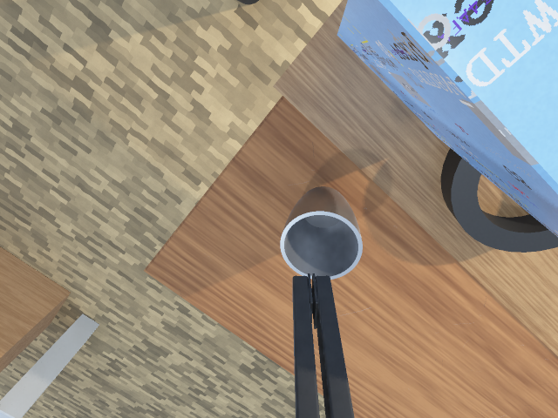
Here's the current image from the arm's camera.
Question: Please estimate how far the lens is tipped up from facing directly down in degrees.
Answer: roughly 28 degrees

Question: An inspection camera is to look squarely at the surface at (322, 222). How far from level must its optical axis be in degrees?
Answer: roughly 90 degrees

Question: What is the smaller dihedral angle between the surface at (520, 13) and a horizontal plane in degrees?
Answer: roughly 0 degrees

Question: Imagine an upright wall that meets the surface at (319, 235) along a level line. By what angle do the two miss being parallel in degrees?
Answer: roughly 12 degrees

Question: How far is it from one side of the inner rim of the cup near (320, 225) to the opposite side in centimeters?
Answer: roughly 5.0cm

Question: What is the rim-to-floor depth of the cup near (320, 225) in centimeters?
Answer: roughly 5.8cm

